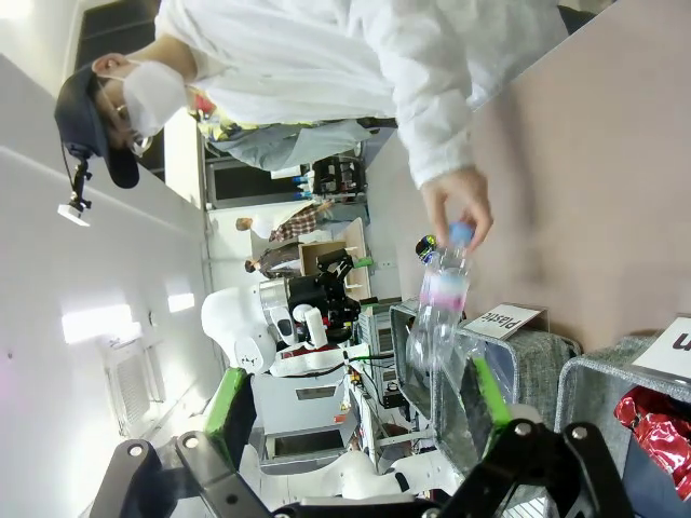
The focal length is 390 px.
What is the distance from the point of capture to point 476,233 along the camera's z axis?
44.8 cm

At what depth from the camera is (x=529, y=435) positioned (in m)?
0.091

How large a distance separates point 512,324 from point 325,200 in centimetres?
395.1

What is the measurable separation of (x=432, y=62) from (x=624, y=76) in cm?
21.9

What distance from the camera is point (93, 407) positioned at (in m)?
1.956

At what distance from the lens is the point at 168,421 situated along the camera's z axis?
2.978m

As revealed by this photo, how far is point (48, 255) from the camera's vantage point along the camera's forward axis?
1.786m

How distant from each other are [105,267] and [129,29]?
3201mm

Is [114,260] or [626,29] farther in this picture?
[114,260]

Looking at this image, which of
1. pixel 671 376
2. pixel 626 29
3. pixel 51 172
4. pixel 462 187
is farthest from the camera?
pixel 51 172

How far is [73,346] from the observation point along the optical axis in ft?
6.238

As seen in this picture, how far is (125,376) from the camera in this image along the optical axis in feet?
8.047

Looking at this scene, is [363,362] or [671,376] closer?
[671,376]

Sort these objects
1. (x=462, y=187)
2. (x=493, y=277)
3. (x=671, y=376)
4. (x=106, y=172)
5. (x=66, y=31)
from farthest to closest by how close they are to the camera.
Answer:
(x=66, y=31), (x=106, y=172), (x=493, y=277), (x=462, y=187), (x=671, y=376)

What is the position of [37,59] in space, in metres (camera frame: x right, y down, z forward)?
(-2.855, -1.911, 2.429)

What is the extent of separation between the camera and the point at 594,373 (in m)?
0.318

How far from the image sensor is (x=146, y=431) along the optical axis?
254.5 centimetres

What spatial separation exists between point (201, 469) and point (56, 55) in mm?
4487

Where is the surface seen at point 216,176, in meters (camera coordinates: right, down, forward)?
(-1.766, -1.228, 5.054)

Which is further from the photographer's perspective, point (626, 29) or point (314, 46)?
point (314, 46)

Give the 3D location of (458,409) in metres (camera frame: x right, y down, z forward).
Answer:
(0.199, 0.254, 0.647)

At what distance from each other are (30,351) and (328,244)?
1.937 meters

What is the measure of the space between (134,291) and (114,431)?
116.8cm
